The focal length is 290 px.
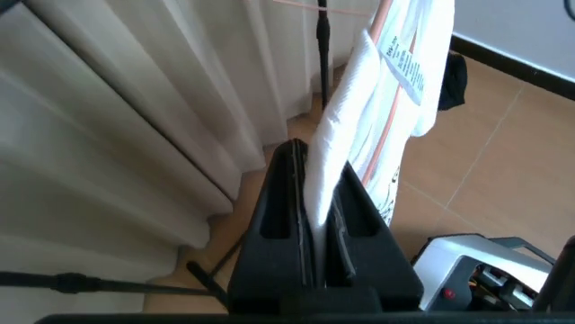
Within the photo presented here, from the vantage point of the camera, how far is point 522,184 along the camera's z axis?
125.4 cm

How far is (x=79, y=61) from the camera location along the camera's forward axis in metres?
0.559

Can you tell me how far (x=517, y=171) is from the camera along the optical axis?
128.3 cm

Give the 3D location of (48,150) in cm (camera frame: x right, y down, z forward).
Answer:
(-49.2, -2.4, 60.7)

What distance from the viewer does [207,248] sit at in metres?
1.353

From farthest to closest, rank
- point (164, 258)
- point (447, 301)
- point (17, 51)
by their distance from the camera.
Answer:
1. point (164, 258)
2. point (447, 301)
3. point (17, 51)

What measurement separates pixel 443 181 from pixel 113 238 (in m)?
1.328

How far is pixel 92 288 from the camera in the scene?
0.536 meters

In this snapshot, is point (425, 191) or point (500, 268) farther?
point (425, 191)

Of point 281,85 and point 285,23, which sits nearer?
point 285,23

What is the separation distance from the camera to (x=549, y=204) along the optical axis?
120.1 cm

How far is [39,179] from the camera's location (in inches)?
25.05

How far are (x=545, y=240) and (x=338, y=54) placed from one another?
1179 mm

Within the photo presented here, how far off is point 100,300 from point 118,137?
0.675 meters

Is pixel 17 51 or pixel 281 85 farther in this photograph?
pixel 281 85

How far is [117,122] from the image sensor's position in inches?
28.00

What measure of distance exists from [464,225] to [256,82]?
1.033 metres

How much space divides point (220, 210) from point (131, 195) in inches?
20.68

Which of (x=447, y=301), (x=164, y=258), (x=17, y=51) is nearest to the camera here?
(x=17, y=51)

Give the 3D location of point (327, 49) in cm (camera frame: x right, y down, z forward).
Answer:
(11.2, -29.3, 75.5)

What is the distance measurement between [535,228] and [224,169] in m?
1.292

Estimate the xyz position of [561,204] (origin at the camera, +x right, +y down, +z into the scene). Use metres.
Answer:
(1.145, 0.175, 1.194)

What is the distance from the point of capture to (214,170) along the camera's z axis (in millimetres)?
1150
